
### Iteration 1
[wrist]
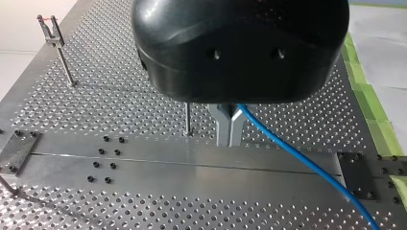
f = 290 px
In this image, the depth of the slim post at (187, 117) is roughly 55.7 cm.

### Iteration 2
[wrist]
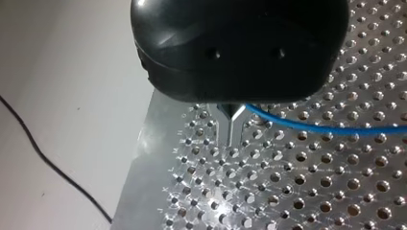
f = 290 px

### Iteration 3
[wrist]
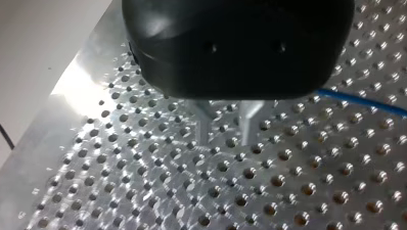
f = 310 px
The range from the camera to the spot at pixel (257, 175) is 22.1 cm.

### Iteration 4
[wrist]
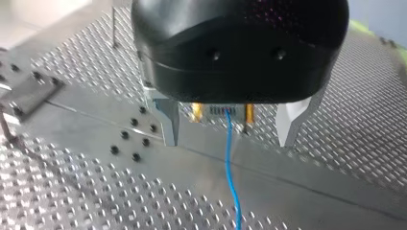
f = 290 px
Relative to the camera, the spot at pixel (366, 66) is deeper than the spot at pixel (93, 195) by 41.7 cm.
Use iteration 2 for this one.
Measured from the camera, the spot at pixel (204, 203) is 26.4 cm away.
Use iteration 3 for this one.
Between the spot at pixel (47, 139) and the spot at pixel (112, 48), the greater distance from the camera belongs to the spot at pixel (112, 48).
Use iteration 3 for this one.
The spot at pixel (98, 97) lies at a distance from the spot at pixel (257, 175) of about 16.5 cm.
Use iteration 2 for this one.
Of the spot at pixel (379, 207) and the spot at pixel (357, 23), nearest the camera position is the spot at pixel (379, 207).
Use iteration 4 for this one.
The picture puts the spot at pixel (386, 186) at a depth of 43.5 cm.
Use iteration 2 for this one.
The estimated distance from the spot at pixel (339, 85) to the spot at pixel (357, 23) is 7.6 cm.
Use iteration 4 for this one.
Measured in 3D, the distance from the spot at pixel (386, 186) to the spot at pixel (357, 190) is 5.5 cm.
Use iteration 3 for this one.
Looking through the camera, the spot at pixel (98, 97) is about 29.2 cm away.
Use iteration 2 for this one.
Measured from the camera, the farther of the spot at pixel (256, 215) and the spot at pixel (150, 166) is the spot at pixel (150, 166).
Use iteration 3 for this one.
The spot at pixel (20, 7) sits 174.2 cm from the camera.
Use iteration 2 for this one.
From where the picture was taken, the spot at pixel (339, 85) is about 27.2 cm away.
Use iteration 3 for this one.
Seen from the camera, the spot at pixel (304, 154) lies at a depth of 22.1 cm.
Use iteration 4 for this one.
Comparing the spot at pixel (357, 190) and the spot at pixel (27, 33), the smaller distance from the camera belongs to the spot at pixel (357, 190).
